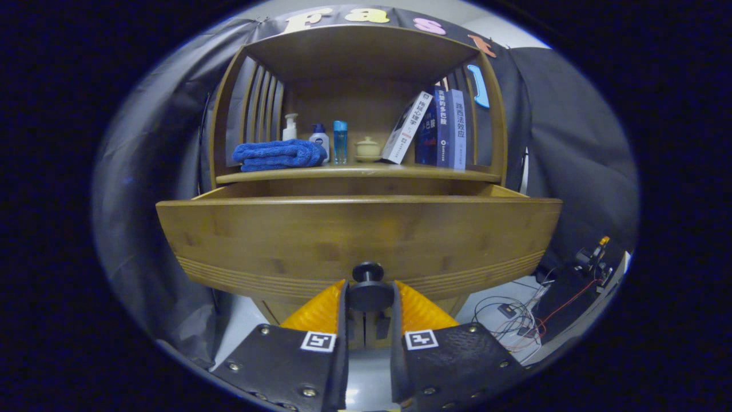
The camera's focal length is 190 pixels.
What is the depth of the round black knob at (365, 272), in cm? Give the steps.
Real size ~ 2.6 cm
Endpoints: (352, 272), (383, 272)
Size in pixels = 383 - 352 = 31 px
Depth = focal length * real size / size in pixels = 190 * 2.6 / 31 = 15.9 cm
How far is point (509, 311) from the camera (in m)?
0.664
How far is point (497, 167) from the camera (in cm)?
29.4
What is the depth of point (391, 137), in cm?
52.6
